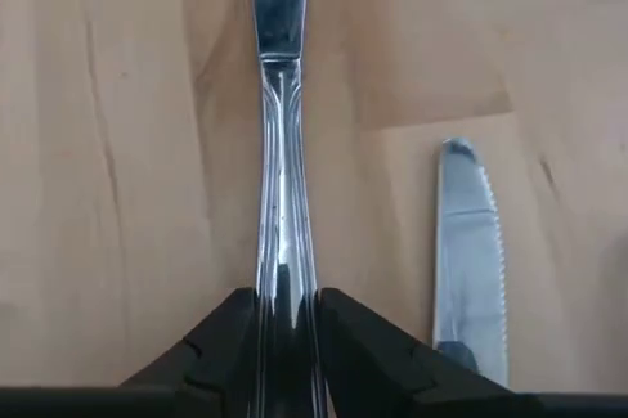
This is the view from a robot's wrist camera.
**From the tips of the fingers, how far is it to the blade at (470, 297)?
A) 8.6 cm
B) 4.3 cm
C) 17.1 cm**
B

**Gripper vs the slim silver table knife at (287, 409) in the camera picture: move up or move down to point straight at it?
A) up
B) down**
B

**How far must I translate sideways so my jaws align with the slim silver table knife at (287, 409)?**
left 0.3 cm

